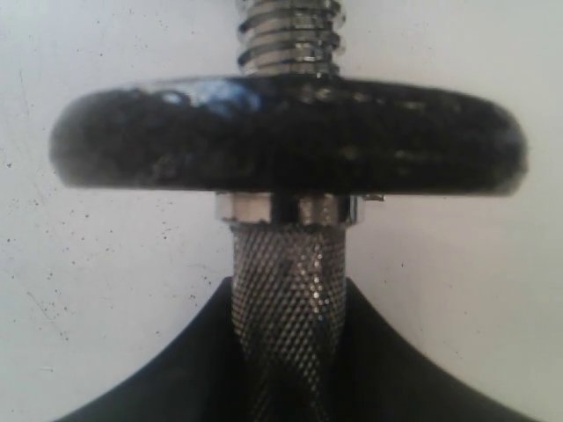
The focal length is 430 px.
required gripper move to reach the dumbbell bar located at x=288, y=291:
right 0.0 inches, up 1.0 inches, back 1.2 inches
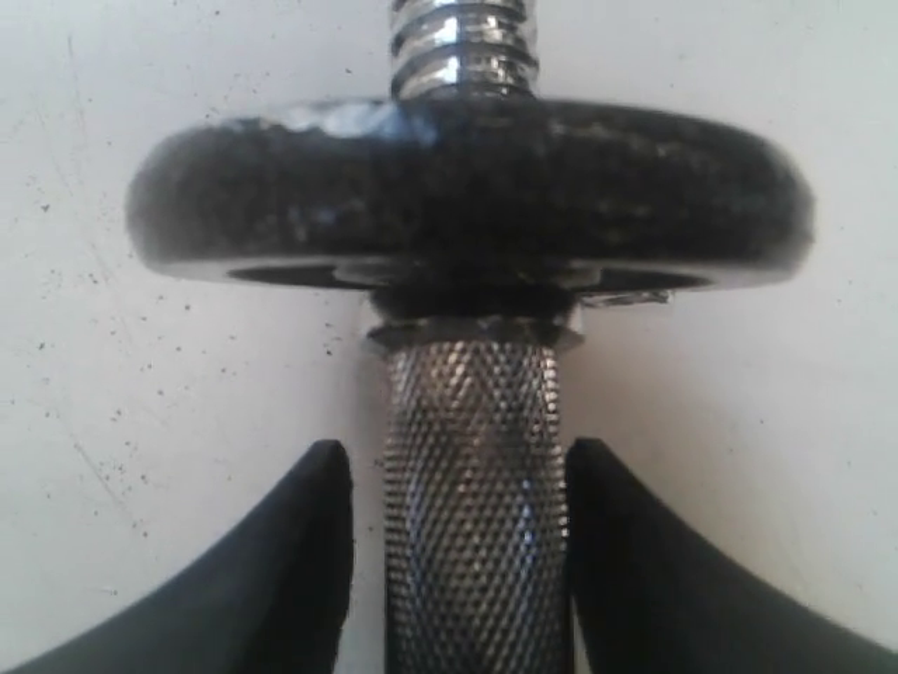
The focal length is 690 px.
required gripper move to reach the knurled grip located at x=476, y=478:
right 0.1 inches, up 1.0 inches, back 1.3 inches
